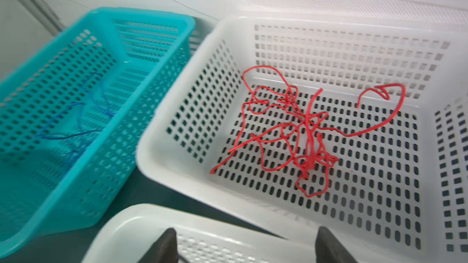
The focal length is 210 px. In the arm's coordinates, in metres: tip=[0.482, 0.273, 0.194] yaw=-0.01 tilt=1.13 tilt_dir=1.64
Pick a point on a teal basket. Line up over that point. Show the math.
Teal basket: pixel (26, 184)
Going straight down, the gripper lands at: (259, 259)
Offset right in the picture: about -0.375 m
Offset up in the picture: about 0.110 m
Picture right, in the arm's axes = (cos(yaw), sin(yaw)) = (cos(-0.01), sin(-0.01)) = (1.000, -0.010)
Picture up, in the arm's axes = (-sin(yaw), cos(yaw)) = (0.010, 1.000)
Move = offset right * picture right + offset up * picture up = -0.375 * (1.000, -0.010) + 0.110 * (0.010, 1.000) = (-0.374, 0.114) m
New position = tip + move = (0.482, 0.273) + (-0.374, 0.114) = (0.108, 0.387) m
Distance to move = sqrt((-0.374)^2 + 0.114^2) = 0.391 m
Lined up already (within 0.02 m)? 0.391 >= 0.02, so no
